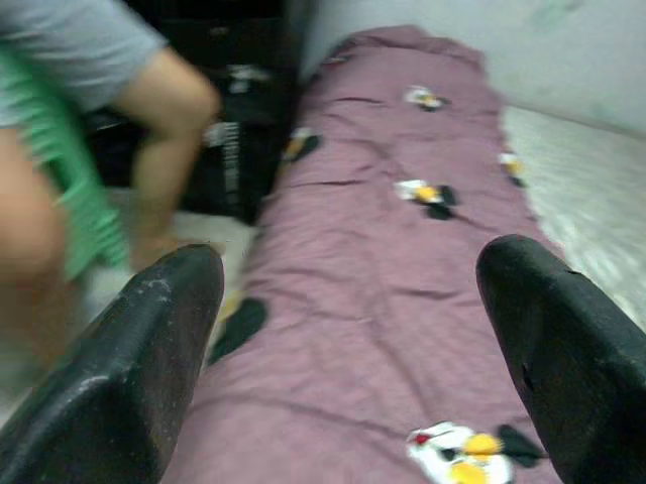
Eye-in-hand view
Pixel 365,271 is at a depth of 57.4cm.
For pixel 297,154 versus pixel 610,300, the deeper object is pixel 297,154.
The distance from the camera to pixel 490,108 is 113.5cm.
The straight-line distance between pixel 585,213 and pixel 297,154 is 63.9cm.
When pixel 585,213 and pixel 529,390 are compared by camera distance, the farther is pixel 585,213.
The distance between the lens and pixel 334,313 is 51.0cm.
